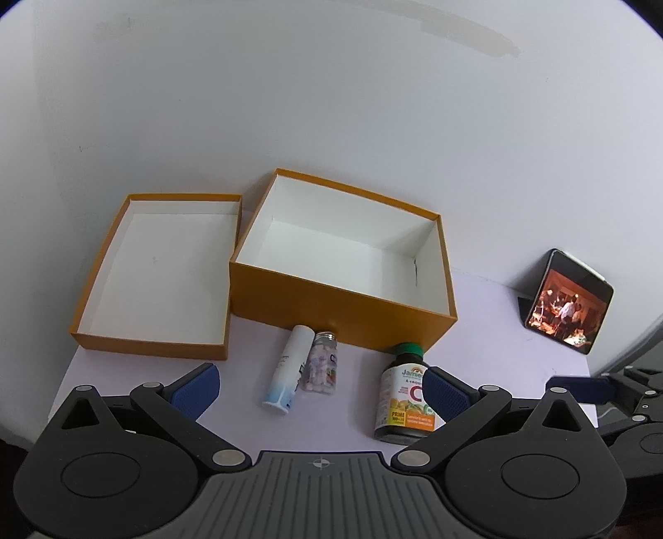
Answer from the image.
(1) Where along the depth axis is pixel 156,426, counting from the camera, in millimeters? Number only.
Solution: 67
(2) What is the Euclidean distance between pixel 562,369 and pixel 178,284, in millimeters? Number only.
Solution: 815
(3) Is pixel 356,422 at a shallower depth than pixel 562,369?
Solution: yep
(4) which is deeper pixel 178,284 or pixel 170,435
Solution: pixel 178,284
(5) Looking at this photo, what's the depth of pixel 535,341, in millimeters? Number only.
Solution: 574
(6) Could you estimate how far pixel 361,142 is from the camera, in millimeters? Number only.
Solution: 514
